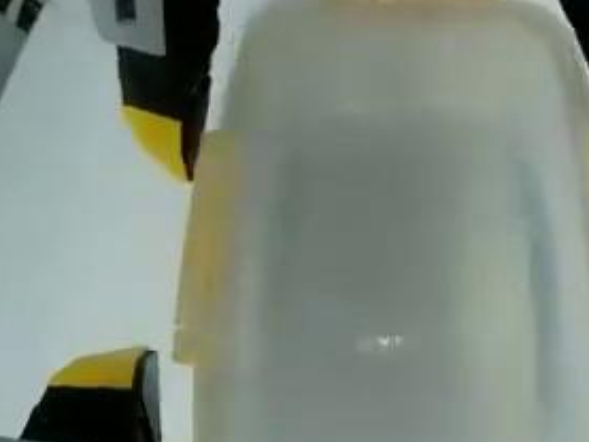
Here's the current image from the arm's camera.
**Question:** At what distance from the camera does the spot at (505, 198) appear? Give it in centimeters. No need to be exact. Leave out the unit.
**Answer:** 17

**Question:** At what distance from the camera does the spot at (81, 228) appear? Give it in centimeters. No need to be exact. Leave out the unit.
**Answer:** 21

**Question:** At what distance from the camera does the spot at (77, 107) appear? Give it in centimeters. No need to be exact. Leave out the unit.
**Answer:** 23

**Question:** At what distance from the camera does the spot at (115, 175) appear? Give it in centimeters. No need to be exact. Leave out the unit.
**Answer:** 21

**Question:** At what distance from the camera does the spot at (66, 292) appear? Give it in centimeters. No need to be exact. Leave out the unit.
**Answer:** 20

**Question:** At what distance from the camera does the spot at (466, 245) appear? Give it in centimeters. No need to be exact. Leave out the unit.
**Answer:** 17

